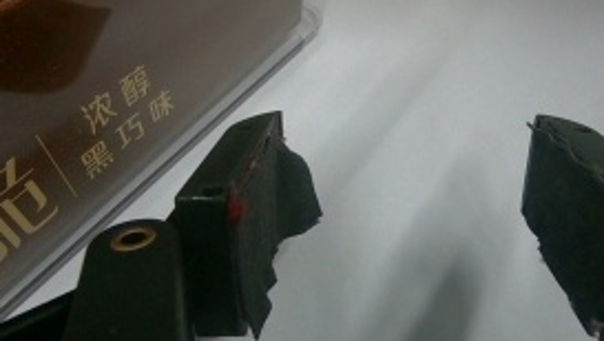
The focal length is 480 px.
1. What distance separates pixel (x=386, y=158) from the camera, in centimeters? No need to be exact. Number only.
14
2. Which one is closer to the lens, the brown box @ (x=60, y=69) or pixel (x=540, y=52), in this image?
brown box @ (x=60, y=69)
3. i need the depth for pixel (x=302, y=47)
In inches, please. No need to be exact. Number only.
6
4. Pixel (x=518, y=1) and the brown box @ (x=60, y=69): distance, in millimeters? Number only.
167
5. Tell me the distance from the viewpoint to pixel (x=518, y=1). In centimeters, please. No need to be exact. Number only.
18
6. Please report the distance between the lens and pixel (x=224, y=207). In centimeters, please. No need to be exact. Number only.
7
